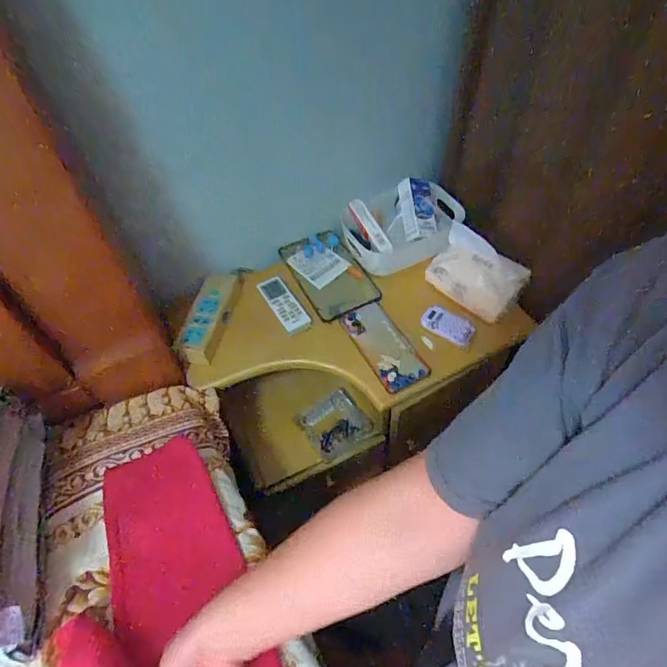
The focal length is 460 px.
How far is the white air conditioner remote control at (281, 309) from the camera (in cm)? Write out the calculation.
Edge pixels: (267, 279), (302, 330)
Actual span across the line of sight ≈ 10.4 cm
Apparent span = √((302 − 267)² + (330 − 279)²) = 62 px
Depth = focal length × actual span ÷ apparent span = 460 × 10.4 ÷ 62 = 77.2 cm
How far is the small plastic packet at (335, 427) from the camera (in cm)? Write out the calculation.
Edge pixels: (311, 443), (361, 409)
Actual span across the line of sight ≈ 10.7 cm
Apparent span = √((361 − 311)² + (443 − 409)²) = 60 px
Depth = focal length × actual span ÷ apparent span = 460 × 10.7 ÷ 60 = 82.0 cm
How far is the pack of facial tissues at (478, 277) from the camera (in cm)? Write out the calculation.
Edge pixels: (441, 252), (515, 301)
Actual span across the line of sight ≈ 14.4 cm
Apparent span = √((515 − 441)² + (301 − 252)²) = 89 px
Depth = focal length × actual span ÷ apparent span = 460 × 14.4 ÷ 89 = 74.4 cm
